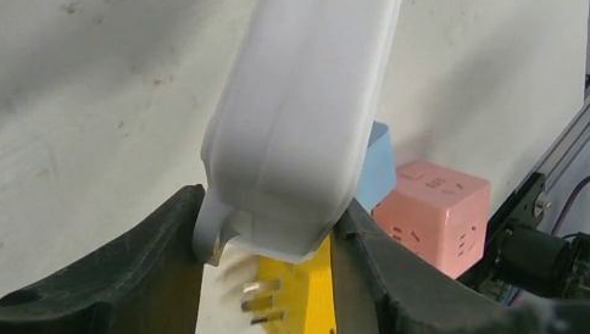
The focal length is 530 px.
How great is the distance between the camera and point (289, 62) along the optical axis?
0.105 meters

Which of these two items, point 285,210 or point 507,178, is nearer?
point 285,210

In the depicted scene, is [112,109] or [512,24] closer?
[112,109]

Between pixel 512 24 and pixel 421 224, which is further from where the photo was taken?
pixel 512 24

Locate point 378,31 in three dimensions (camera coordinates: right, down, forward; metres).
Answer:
(0.017, -0.028, 0.109)

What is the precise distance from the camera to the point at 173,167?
0.247 m

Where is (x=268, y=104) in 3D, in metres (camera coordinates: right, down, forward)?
(-0.005, -0.012, 0.103)

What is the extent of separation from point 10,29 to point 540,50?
0.478 metres

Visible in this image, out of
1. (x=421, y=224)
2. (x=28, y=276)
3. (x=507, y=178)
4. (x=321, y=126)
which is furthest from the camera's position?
(x=507, y=178)

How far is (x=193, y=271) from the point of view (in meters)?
0.125

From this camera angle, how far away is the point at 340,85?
104 millimetres

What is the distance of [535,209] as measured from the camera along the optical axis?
0.588 metres

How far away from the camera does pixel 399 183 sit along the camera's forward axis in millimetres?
360

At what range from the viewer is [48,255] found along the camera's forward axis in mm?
215

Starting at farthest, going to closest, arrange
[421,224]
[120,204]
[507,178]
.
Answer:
[507,178], [421,224], [120,204]

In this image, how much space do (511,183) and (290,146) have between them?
0.498 m

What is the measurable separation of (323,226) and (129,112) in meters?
0.138

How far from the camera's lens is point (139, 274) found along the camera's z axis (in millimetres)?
86

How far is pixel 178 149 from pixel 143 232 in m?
0.141

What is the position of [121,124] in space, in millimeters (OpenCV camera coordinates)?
(-74, -18, 222)

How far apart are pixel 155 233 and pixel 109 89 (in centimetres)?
12.5

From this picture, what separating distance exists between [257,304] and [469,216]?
152mm

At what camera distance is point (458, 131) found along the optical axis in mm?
436
